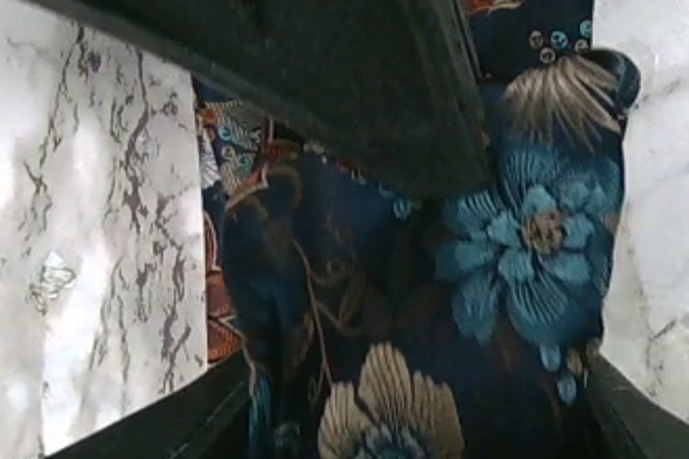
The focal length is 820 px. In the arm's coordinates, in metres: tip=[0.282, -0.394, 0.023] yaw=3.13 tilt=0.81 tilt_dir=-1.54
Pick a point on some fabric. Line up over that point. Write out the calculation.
Fabric: pixel (413, 338)
Going straight down, the gripper lands at: (429, 358)
Offset right in the picture ≈ 0.002 m
Offset up in the picture ≈ 0.010 m
Picture right, in the arm's axes = (cos(yaw), sin(yaw)) = (cos(3.13), sin(3.13)) = (-1.000, 0.012)
Picture up, in the arm's axes = (-sin(yaw), cos(yaw)) = (-0.012, -1.000)
Move = offset right * picture right + offset up * picture up = 0.002 * (-1.000, 0.012) + 0.010 * (-0.012, -1.000) = (-0.002, -0.010) m
Target = tip + move = (0.282, -0.394) + (-0.002, -0.010) = (0.280, -0.404) m
Length of the move = sqrt((-0.002)^2 + (-0.010)^2) = 0.010 m
Lined up before the move (within 0.02 m)? 0.010 < 0.02, so yes
